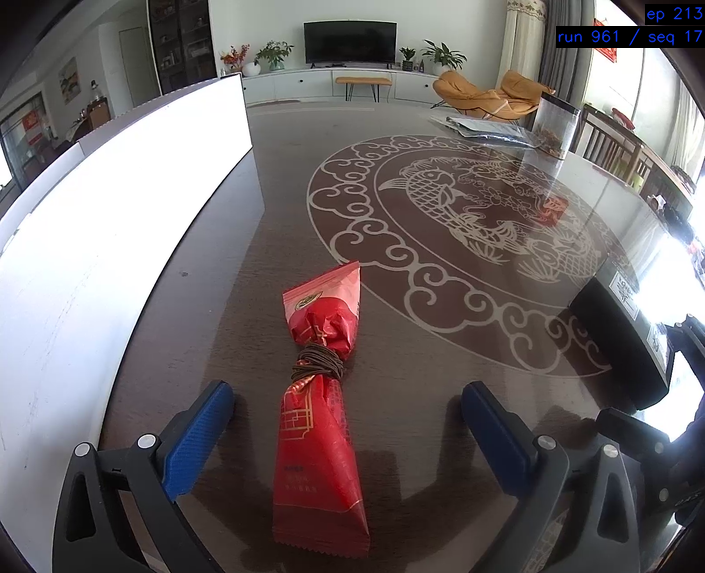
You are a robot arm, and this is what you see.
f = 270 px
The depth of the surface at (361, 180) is 22.2 cm.
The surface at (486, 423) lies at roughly 8.3 cm from the camera.
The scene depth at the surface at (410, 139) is 29.2 cm.
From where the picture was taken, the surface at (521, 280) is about 15.6 cm away.
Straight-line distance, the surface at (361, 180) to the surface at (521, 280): 15.6 cm.
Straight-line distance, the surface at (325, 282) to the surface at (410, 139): 27.6 cm.
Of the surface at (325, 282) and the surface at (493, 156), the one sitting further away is the surface at (493, 156).
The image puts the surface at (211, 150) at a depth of 19.6 cm.
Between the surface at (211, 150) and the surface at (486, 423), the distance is 27.7 cm.
